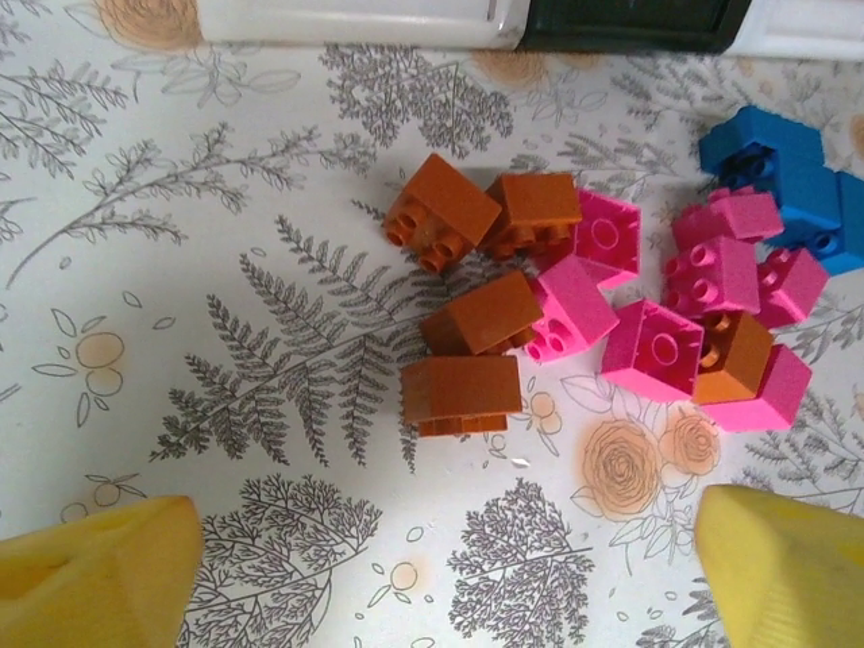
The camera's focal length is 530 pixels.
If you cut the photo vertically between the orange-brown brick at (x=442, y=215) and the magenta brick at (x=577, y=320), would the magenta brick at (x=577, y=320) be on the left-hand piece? no
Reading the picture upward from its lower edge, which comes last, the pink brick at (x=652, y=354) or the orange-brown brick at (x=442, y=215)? the orange-brown brick
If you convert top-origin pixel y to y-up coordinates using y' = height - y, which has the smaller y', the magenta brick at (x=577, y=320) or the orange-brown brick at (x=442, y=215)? the magenta brick
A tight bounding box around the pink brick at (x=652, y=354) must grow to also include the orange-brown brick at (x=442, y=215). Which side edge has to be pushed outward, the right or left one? left
